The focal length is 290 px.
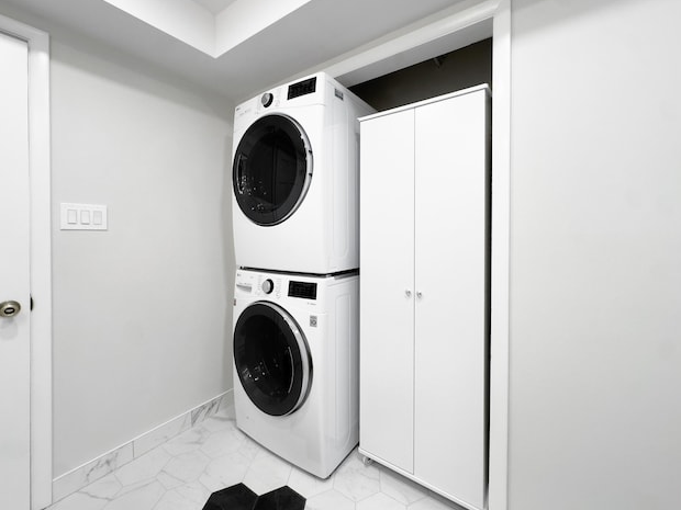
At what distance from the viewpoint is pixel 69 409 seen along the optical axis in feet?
4.50

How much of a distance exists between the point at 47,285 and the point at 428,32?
199 cm

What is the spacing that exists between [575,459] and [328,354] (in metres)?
0.98

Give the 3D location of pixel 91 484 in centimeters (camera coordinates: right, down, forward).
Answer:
(-118, 109, 140)

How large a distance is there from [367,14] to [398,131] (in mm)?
503

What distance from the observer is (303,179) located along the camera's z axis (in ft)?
4.60

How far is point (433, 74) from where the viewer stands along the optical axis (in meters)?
1.81

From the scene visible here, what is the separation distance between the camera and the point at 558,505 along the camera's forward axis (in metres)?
1.04

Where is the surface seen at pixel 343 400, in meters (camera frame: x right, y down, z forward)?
(0.02, 0.74, 1.49)

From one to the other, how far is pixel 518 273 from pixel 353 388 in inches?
39.7

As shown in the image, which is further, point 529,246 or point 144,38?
point 144,38

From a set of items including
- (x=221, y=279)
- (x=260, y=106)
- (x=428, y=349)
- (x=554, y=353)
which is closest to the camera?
(x=554, y=353)

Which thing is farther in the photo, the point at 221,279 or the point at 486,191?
the point at 221,279

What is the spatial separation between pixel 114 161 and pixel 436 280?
1.68 meters

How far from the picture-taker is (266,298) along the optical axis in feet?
5.05

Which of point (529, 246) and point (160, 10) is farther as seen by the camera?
point (160, 10)

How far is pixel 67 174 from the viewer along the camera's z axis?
136 centimetres

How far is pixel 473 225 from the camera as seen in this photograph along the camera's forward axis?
1157 millimetres

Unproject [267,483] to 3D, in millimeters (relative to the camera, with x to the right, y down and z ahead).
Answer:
(-348, 1094, 1411)

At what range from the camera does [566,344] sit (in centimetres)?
102

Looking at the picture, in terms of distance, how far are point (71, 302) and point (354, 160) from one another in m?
1.53

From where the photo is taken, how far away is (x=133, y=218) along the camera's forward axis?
159 cm

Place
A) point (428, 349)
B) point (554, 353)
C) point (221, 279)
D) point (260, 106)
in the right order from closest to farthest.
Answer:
1. point (554, 353)
2. point (428, 349)
3. point (260, 106)
4. point (221, 279)
